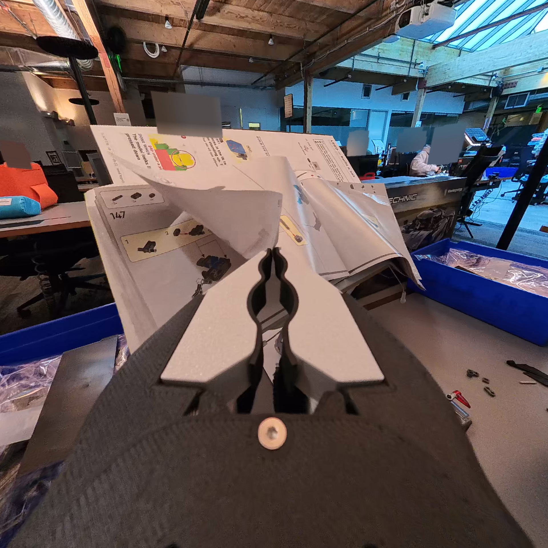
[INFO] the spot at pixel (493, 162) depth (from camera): 3027 mm
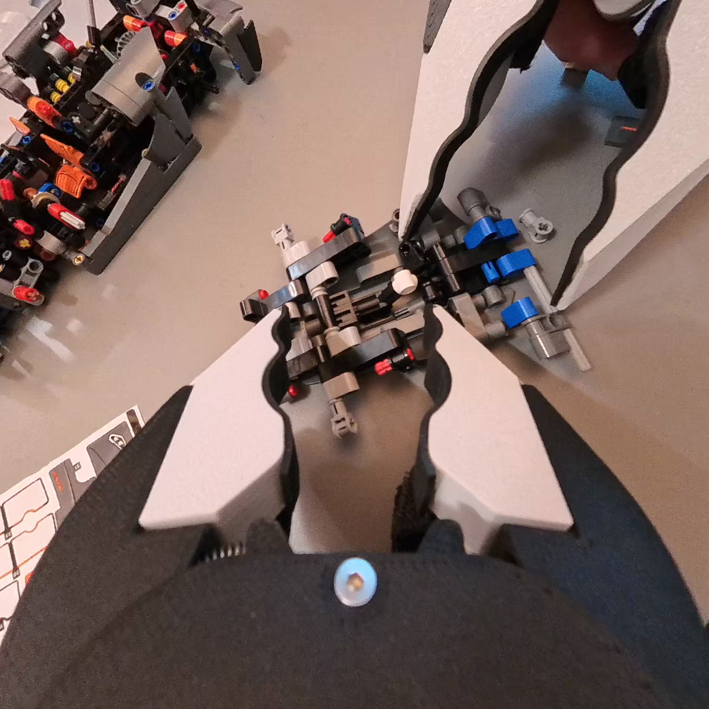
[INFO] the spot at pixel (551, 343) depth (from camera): 128 mm
